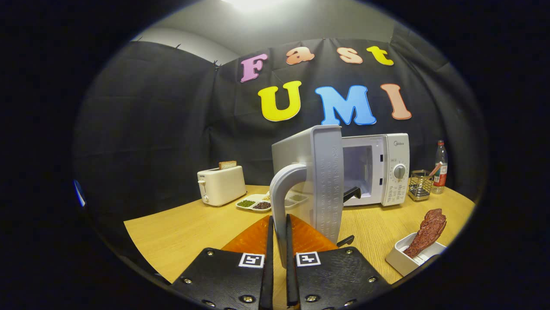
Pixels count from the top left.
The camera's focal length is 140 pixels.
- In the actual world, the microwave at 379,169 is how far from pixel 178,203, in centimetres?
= 106.7
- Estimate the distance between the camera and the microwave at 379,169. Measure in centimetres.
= 30.8
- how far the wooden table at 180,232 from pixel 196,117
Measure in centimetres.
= 91.3
